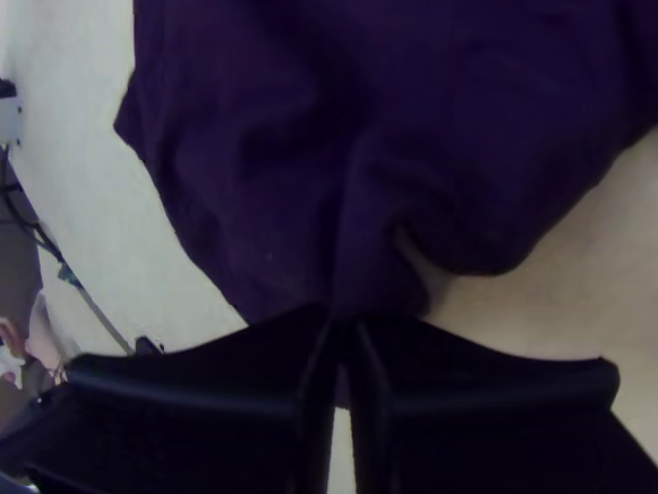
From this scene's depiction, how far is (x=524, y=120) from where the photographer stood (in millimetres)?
96

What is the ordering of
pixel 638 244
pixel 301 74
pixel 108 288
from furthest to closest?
pixel 108 288 > pixel 301 74 > pixel 638 244

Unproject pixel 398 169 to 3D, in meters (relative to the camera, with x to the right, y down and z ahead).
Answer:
(0.021, -0.023, 0.113)

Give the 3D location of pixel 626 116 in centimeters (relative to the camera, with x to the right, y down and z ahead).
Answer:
(8.2, -3.3, 7.9)

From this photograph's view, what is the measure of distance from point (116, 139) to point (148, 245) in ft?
0.223

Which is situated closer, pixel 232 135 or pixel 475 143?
pixel 475 143

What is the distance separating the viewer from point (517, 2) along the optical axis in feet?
0.295

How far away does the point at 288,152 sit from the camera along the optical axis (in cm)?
12.8

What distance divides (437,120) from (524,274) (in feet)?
0.187

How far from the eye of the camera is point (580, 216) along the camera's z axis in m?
0.099

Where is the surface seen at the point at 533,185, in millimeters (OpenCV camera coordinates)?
(57, -16, 97)

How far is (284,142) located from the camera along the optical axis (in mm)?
126

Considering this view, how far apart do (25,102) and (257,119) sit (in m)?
0.354

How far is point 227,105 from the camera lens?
13.5 cm

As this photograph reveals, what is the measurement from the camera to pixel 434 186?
0.366 feet

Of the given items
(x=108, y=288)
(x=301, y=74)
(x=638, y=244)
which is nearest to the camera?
(x=638, y=244)

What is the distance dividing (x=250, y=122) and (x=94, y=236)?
0.207 m

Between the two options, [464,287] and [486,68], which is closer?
[486,68]

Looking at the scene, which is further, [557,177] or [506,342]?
[506,342]

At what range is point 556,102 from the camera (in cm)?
9.0

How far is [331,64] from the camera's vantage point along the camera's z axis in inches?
4.76

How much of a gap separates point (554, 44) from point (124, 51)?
21.5cm

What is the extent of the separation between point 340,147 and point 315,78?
0.025 metres
